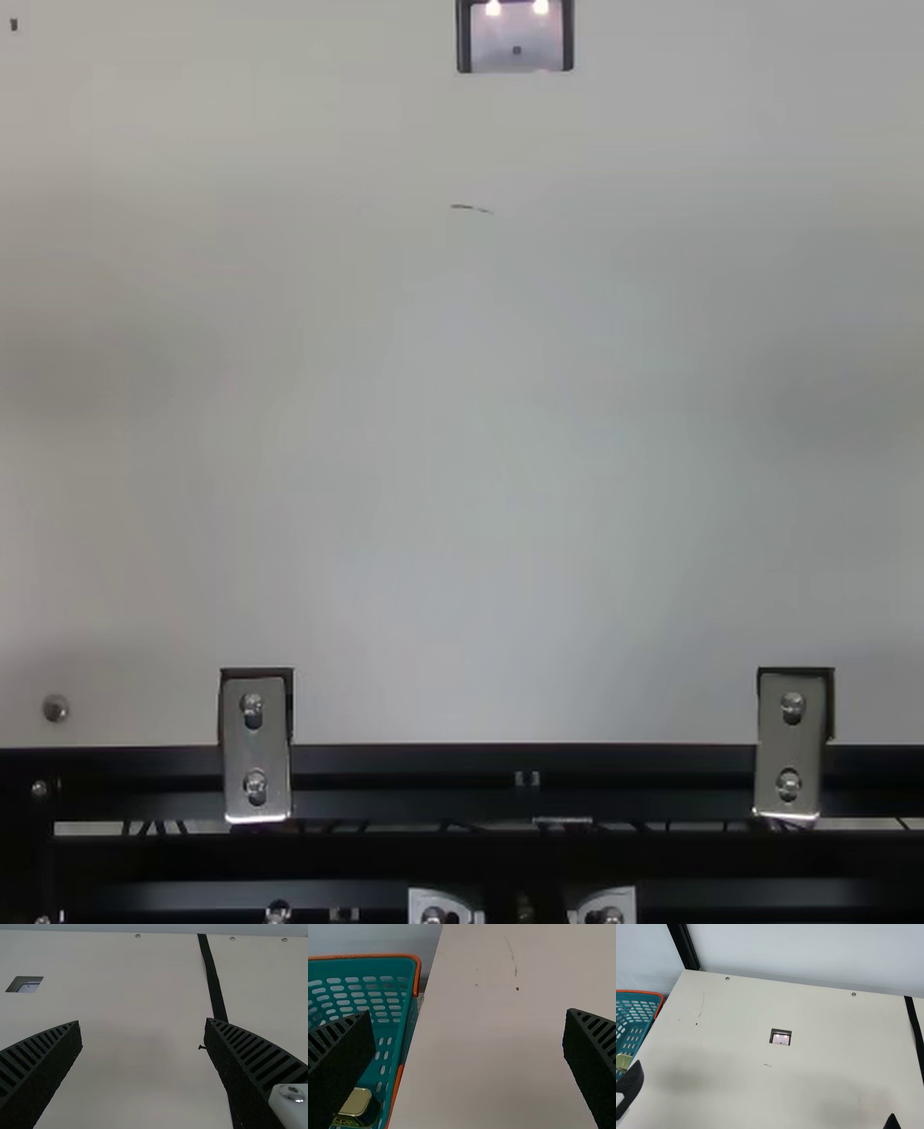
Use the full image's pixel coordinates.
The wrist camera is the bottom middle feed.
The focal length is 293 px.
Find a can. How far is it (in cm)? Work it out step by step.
Position in the image: (361, 1104)
Edge pixels: (349, 1126), (372, 1094)
Span in the image = √((372 − 349)² + (1126 − 1094)²) = 39 px
True span ≈ 6.9 cm
Distance = focal length × true span / span in the image = 293 × 6.9 / 39 = 51.8 cm
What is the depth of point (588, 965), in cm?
44.1
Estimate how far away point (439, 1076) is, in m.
0.320
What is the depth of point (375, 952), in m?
0.710
